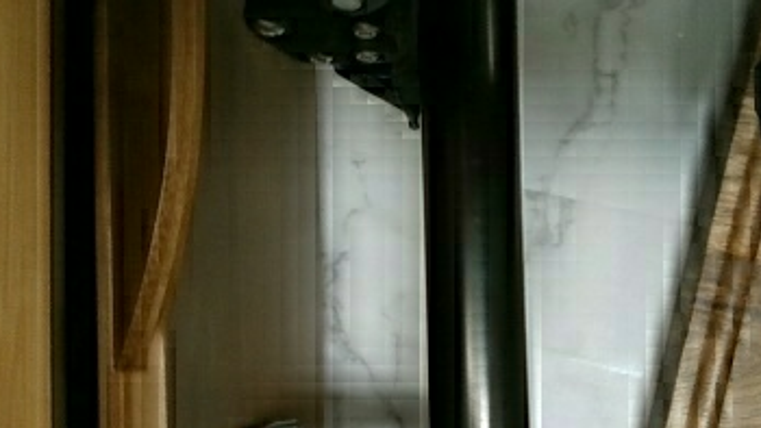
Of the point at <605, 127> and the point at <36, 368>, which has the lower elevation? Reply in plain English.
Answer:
The one that's lower is the point at <605, 127>.
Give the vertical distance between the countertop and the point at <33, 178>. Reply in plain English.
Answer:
The point at <33, 178> is 0.125 metres above the countertop.
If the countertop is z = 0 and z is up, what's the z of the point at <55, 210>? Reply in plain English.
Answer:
The point at <55, 210> is 0.124 metres above the countertop.
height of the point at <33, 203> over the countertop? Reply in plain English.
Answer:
The point at <33, 203> is 0.125 metres above the countertop.
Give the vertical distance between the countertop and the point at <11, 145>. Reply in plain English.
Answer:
Measured up from the countertop, the point at <11, 145> is at 0.125 metres.
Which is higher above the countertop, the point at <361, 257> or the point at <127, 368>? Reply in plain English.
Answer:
The one that's higher is the point at <127, 368>.
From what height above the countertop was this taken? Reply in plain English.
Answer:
The lens's height over the countertop is 0.219 metres.
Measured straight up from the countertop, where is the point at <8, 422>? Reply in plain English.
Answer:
Measured up from the countertop, the point at <8, 422> is at 0.125 metres.
